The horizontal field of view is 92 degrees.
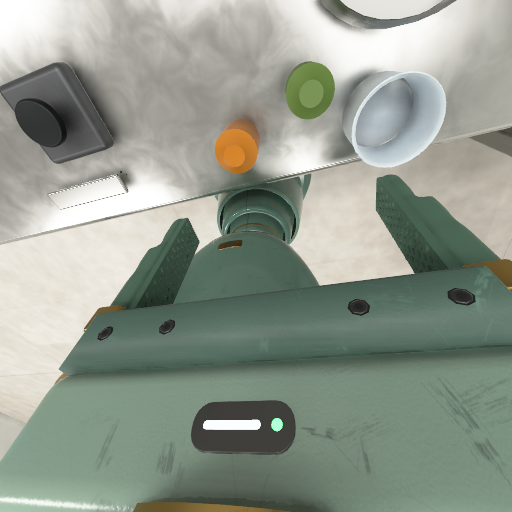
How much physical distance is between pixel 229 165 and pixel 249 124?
8.8cm

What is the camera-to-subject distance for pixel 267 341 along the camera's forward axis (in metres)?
0.06

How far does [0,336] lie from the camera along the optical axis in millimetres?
2717

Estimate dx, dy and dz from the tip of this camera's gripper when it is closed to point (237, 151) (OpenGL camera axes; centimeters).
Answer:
(-4.1, 13.1, -22.1)

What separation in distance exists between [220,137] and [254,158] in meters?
0.06

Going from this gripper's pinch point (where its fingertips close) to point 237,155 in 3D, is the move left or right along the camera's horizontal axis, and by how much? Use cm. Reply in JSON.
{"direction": "left", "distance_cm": 4.1}

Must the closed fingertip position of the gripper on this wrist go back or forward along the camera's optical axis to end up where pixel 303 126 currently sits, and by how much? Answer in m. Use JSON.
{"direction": "forward", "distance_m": 0.273}

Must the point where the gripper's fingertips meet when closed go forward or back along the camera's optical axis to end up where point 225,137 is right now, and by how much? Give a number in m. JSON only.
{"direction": "forward", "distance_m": 0.223}

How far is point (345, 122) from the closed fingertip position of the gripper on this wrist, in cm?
32.6

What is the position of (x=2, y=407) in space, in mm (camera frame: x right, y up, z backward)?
(-4425, -2644, -4314)

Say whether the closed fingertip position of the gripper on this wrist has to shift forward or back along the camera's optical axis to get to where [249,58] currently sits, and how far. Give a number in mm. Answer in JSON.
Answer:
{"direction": "forward", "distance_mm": 221}

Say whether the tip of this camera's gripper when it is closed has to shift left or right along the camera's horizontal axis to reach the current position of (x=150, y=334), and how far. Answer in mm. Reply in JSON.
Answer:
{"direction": "left", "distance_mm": 42}

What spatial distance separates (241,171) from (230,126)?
69 mm

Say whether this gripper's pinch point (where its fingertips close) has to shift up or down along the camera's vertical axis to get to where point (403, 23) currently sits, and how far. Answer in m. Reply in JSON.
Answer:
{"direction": "up", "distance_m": 0.258}

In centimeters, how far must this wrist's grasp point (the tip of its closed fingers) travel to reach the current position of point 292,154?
34.8

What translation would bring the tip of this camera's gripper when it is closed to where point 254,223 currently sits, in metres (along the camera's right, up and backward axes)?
(-0.018, 0.075, -0.619)

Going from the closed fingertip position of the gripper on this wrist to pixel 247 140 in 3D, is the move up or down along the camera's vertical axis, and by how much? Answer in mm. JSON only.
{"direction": "up", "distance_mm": 149}

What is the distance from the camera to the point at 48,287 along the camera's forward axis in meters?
2.11

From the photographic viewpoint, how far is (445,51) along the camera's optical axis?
34.9cm

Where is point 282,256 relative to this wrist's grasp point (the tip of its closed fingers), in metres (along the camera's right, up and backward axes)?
(0.044, -0.027, -0.379)
